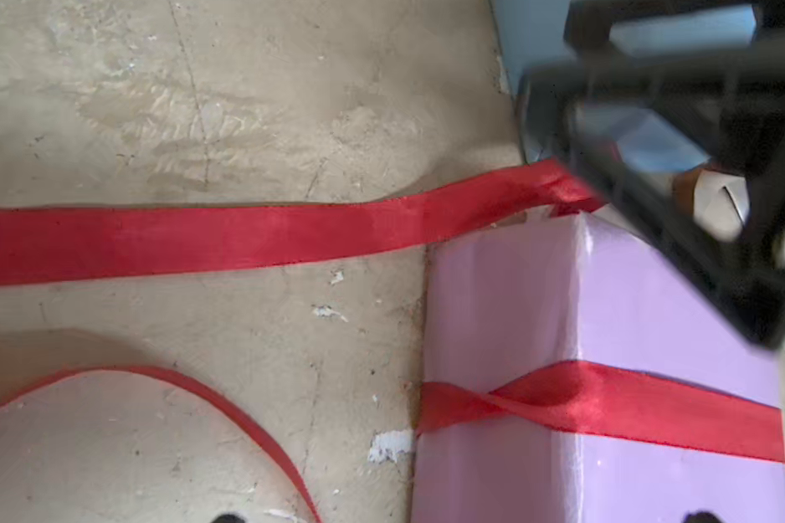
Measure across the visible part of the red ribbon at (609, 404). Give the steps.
Real size ≈ 14.3 cm
Opposite edges: (422, 389), (780, 419)
Apparent size = √((780 − 422)² + (419 − 389)²) = 359 px
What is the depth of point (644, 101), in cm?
12.6
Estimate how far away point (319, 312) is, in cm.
20.1
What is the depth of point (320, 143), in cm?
21.6
